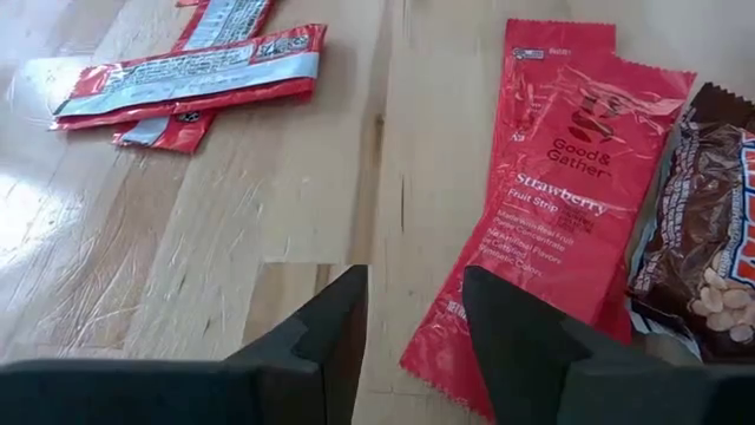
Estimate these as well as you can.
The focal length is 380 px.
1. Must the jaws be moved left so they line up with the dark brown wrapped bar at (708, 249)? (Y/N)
N.
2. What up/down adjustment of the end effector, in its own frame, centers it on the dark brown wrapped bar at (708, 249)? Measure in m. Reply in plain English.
0.009 metres up.
